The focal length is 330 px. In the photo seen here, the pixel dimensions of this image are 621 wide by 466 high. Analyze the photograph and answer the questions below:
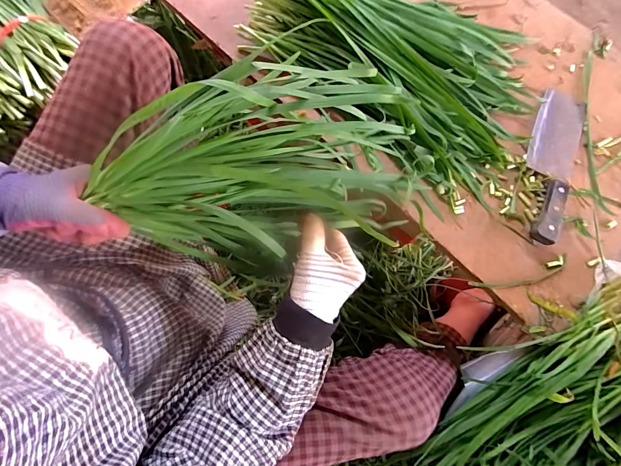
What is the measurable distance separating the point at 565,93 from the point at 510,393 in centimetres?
47.8

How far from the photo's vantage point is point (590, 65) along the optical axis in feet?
1.840

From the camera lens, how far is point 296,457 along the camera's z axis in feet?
1.244

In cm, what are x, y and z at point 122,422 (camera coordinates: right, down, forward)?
(-16.3, 16.4, 28.3)

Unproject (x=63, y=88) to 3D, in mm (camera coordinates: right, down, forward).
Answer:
(-286, -167, 377)

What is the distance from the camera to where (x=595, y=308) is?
0.427 meters

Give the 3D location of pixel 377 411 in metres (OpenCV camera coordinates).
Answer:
(0.082, 0.218, 0.397)

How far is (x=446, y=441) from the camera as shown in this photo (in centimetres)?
43.8

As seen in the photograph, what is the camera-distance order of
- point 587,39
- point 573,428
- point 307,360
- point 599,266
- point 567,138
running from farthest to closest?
1. point 587,39
2. point 567,138
3. point 599,266
4. point 573,428
5. point 307,360

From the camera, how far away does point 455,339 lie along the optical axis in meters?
0.575

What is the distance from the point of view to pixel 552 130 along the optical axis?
19.84 inches

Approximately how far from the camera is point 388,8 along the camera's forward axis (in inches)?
18.21

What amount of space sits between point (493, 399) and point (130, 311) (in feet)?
1.513

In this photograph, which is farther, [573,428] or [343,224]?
[573,428]

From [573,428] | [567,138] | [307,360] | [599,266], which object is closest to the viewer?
[307,360]

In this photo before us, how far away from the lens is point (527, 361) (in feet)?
1.436

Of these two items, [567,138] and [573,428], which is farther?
[567,138]

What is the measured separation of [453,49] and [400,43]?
8.5cm

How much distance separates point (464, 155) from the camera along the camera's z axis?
472 mm

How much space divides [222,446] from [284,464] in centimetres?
12.7

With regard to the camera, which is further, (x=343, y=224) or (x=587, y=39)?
(x=587, y=39)

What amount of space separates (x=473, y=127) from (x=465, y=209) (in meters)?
0.122

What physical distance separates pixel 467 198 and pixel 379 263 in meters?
0.316
